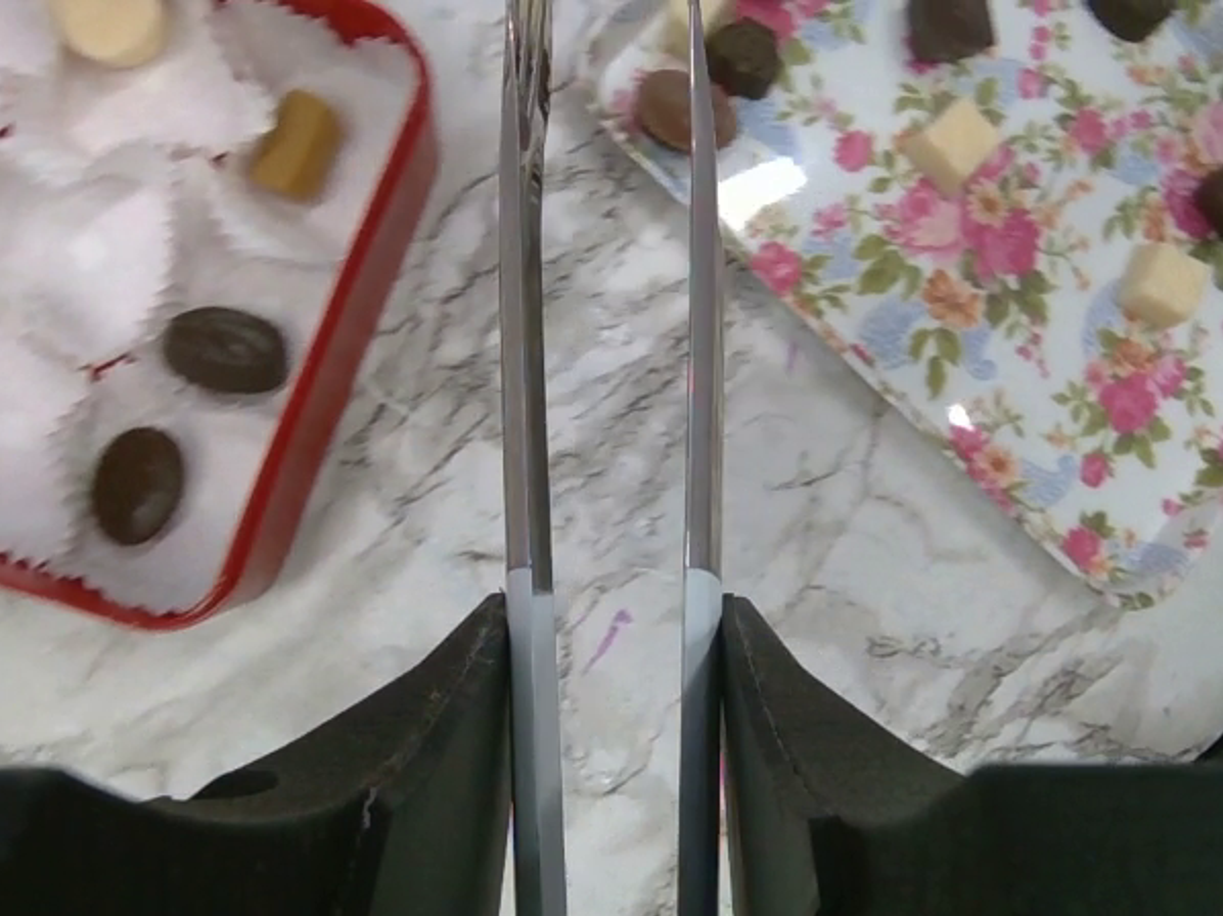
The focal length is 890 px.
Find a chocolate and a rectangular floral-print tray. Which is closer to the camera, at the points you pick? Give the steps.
Chocolate: pixel (133, 491), depth ≈ 26.4 cm
Rectangular floral-print tray: pixel (1115, 424), depth ≈ 34.7 cm
Depths: 26.4 < 34.7
Answer: chocolate
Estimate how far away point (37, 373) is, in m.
0.26
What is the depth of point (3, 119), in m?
0.26
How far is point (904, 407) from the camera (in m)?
0.32
